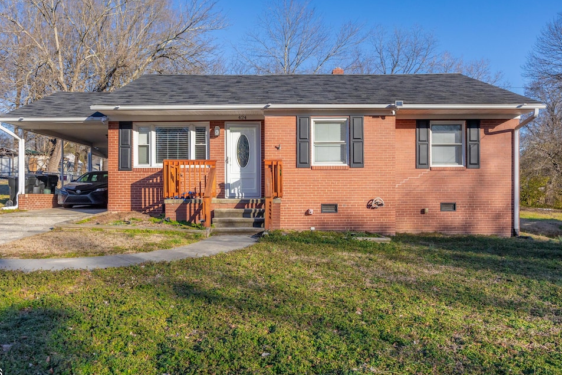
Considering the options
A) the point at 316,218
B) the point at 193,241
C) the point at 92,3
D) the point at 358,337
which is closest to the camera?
the point at 358,337

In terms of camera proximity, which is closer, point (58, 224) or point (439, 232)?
point (58, 224)

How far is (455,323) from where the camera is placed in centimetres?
338

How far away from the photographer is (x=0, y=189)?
52.5 ft

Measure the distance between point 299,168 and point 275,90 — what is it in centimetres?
280

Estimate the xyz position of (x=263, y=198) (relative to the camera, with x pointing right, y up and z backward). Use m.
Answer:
(-0.49, -0.29, -9.51)

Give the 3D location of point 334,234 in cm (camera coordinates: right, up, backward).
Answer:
(123, -108, -811)

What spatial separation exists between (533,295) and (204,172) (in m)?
7.58

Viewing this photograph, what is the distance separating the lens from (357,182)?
8.77 meters

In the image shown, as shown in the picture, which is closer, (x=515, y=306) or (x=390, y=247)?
(x=515, y=306)

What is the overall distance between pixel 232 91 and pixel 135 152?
3.26m

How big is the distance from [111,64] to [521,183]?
2489 cm

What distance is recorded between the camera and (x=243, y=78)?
1184cm

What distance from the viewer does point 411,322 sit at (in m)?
3.38

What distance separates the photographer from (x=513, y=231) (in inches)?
370

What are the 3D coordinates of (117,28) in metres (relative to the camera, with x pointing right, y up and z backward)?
(-9.84, 9.52, -20.77)

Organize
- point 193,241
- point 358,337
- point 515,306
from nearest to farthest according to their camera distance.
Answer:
point 358,337 → point 515,306 → point 193,241

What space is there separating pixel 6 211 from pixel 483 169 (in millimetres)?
14034

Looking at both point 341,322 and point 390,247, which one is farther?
point 390,247

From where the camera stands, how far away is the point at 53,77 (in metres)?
18.6

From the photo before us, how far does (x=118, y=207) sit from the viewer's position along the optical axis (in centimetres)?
969

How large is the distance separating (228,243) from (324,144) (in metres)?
3.69

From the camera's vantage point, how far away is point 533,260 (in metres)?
6.09
